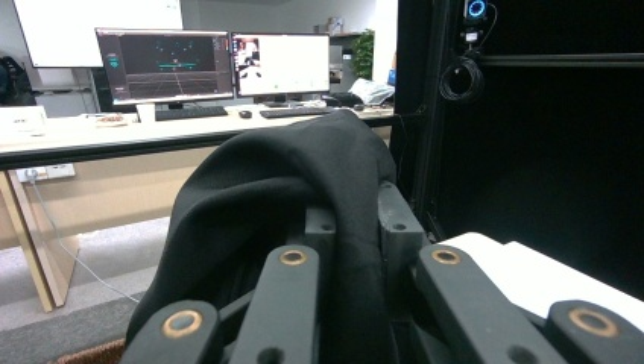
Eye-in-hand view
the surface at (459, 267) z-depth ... 2.7 inches
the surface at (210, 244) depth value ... 4.2 inches
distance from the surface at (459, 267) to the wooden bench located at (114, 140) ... 44.8 inches
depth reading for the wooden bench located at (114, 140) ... 38.9 inches
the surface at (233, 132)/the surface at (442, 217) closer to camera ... The surface at (233, 132)
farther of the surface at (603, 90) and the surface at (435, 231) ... The surface at (435, 231)
